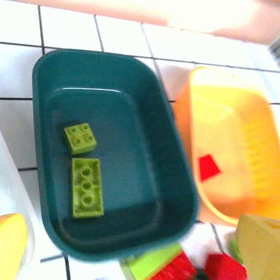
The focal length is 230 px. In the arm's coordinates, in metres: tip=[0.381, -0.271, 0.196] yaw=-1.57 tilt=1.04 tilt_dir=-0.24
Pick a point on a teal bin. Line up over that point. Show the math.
Teal bin: at (99, 55)
Where the gripper would land: (76, 251)
Gap right in the image ≈ 0.003 m
Gap up in the image ≈ 0.232 m
Image right, in the arm's axes = (cos(yaw), sin(yaw)) = (cos(-1.57), sin(-1.57)) = (0.001, -1.000)
Image up, in the arm's axes = (-sin(yaw), cos(yaw)) = (1.000, 0.001)
Move = gap right × image right + gap up × image up = 0.003 × (0.001, -1.000) + 0.232 × (1.000, 0.001) = (0.232, -0.003) m
Target = tip + move = (0.381, -0.271) + (0.232, -0.003) = (0.613, -0.274) m
Length of the move = √(0.232² + (-0.003)²) = 0.232 m
Lined up to begin with (within 0.02 m)? 0.232 ≥ 0.02, so no
